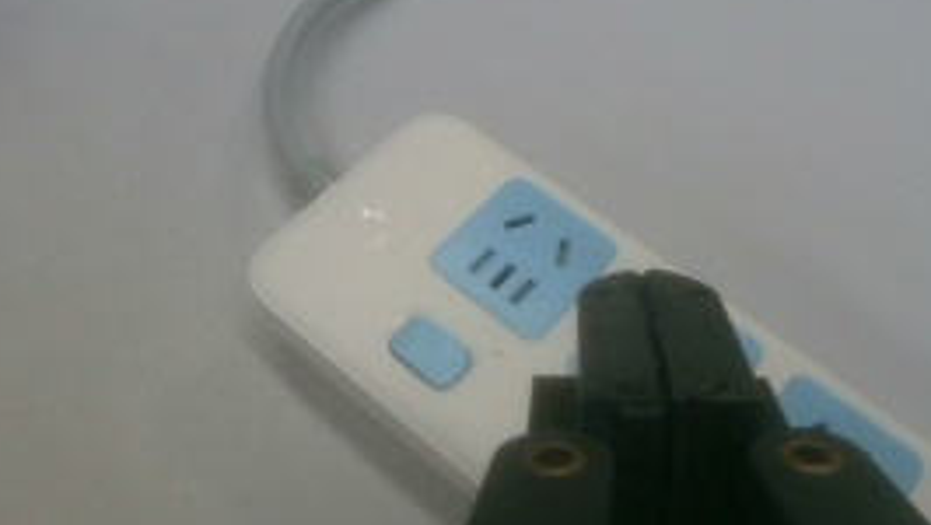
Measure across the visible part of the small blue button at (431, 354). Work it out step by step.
Physical span ≈ 1.8 cm
Opposite edges: (402, 325), (456, 379)
Span in pixels = sqrt((456 - 402)^2 + (379 - 325)^2) = 76 px
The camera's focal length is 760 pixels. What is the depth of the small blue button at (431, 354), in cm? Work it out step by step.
Depth = focal length * physical span / span in pixels = 760 * 1.8 / 76 = 18.0 cm
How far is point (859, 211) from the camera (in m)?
0.236
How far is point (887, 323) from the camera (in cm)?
21.9
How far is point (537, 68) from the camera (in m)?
0.254
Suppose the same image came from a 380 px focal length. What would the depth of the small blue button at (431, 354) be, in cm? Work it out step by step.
Depth = focal length * physical span / span in pixels = 380 * 1.8 / 76 = 9.0 cm
